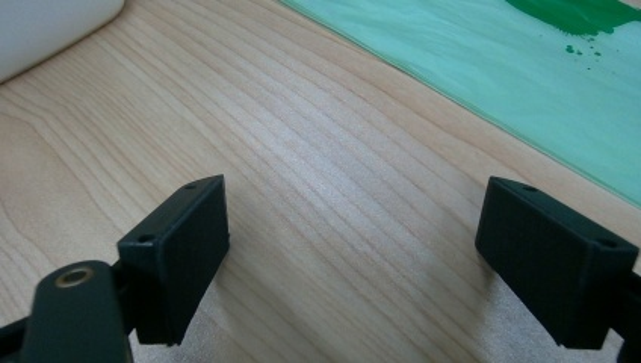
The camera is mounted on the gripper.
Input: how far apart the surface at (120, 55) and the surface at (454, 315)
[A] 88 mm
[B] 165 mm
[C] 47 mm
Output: [B]
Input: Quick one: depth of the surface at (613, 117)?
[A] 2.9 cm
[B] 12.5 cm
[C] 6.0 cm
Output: [B]
